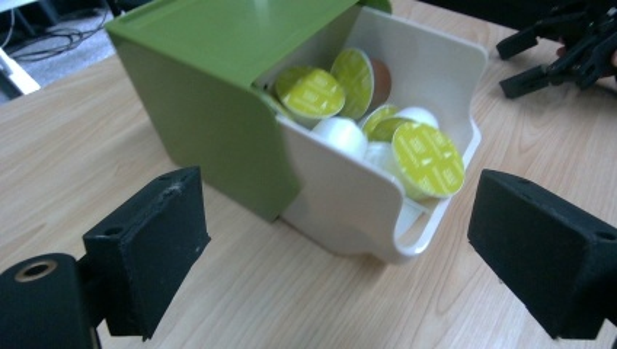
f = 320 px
1. Point to the cream plastic drawer. Don't guess: give "N/A" if it isn't shown.
(349, 197)
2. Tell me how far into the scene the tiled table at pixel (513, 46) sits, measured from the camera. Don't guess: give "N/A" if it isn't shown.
N/A
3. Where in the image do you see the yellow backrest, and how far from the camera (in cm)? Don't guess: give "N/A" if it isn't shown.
N/A
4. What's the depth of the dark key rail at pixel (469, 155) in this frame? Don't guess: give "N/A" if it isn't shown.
N/A
